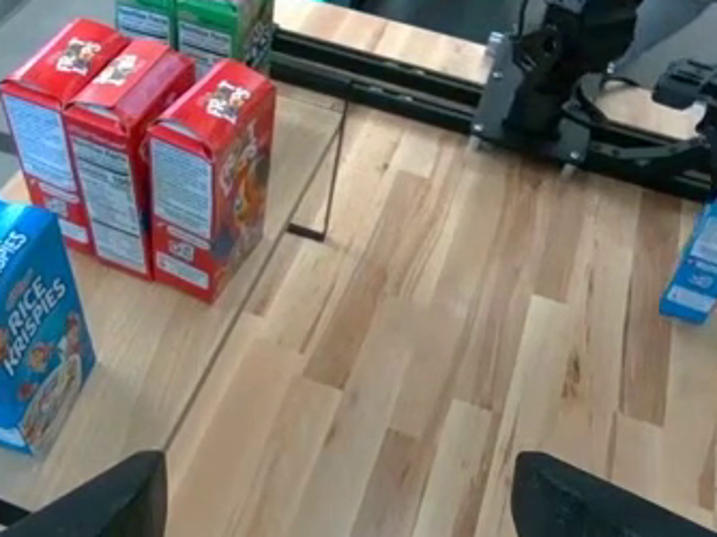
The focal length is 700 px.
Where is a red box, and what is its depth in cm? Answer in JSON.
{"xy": [144, 78], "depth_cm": 37.2}
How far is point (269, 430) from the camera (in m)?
0.567
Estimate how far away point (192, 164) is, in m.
0.357
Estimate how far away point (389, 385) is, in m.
0.598
